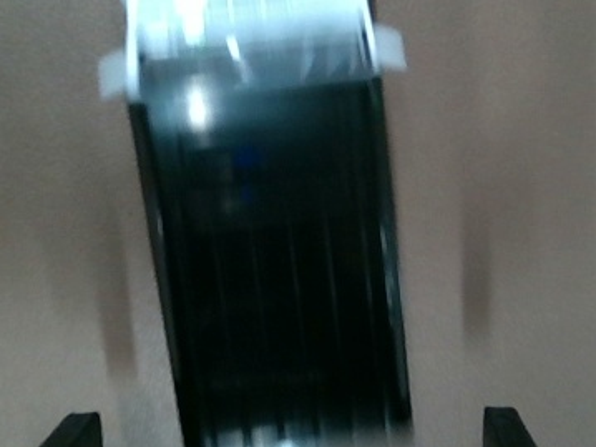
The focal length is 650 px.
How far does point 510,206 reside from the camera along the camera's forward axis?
0.17m

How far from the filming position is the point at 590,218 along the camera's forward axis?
16.9 centimetres

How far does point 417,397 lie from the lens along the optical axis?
0.18 meters

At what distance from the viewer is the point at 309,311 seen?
5.59 inches

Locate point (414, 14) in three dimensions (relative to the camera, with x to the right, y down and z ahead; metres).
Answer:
(0.029, -0.052, 0.156)

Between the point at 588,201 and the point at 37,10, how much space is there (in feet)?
0.48

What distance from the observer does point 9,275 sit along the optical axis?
16.5cm

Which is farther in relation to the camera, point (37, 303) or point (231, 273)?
point (37, 303)

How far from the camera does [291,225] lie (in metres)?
0.14

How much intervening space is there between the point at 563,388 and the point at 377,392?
66mm

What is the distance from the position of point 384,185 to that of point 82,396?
0.316 feet

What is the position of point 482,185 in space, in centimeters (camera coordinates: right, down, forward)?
(4.8, -1.0, 16.6)

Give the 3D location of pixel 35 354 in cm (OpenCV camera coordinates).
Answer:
(-6.6, 3.3, 16.9)

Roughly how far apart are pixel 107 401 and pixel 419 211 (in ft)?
0.31

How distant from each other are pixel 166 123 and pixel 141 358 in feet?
0.22

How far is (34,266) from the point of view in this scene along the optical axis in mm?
164

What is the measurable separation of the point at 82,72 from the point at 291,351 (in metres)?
0.08

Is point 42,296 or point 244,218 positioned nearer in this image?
point 244,218

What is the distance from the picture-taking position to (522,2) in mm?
156

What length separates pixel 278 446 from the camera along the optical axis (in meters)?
0.15
